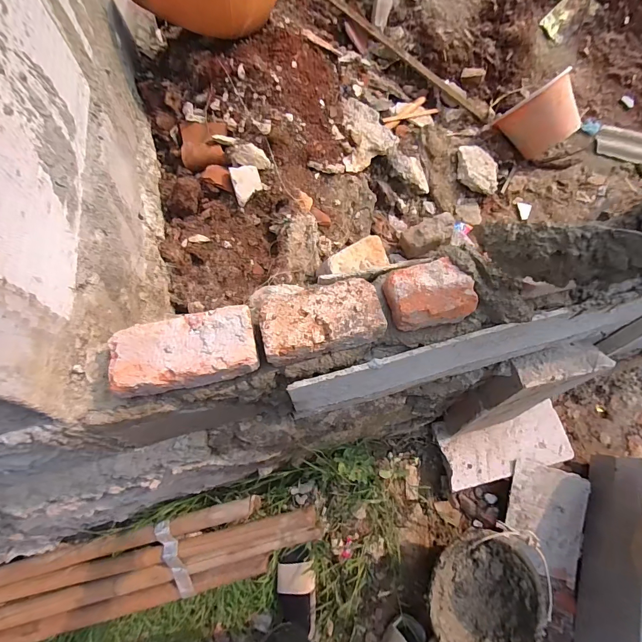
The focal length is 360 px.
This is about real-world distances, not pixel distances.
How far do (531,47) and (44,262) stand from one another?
1.83 m

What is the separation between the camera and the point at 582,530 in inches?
38.86

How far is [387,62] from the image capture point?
4.701 feet

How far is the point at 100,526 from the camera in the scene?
3.358ft

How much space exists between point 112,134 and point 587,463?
5.036 feet

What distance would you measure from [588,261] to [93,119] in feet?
2.85

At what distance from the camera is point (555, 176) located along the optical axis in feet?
4.34

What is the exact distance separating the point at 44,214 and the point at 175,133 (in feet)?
2.18

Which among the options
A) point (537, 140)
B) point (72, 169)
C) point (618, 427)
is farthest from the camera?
point (537, 140)

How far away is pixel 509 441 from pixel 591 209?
87.1 centimetres

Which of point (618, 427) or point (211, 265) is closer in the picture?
point (211, 265)

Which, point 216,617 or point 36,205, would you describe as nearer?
point 36,205

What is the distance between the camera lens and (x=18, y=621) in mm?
1033

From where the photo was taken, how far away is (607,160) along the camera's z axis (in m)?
1.34

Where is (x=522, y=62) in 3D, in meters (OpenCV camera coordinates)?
(0.808, -1.036, 1.424)

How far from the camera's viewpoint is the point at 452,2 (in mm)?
1437

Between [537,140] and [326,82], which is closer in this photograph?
[326,82]

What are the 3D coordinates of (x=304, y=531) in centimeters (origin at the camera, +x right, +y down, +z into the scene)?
(-4.7, 59.7, 100.6)

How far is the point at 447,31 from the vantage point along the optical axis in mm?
1374

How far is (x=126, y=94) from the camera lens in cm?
93.6

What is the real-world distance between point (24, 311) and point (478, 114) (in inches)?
62.23

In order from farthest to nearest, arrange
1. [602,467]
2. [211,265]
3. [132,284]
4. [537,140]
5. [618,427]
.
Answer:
[537,140]
[618,427]
[602,467]
[211,265]
[132,284]

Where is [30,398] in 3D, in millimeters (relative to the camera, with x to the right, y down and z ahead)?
(-311, 83, 381)
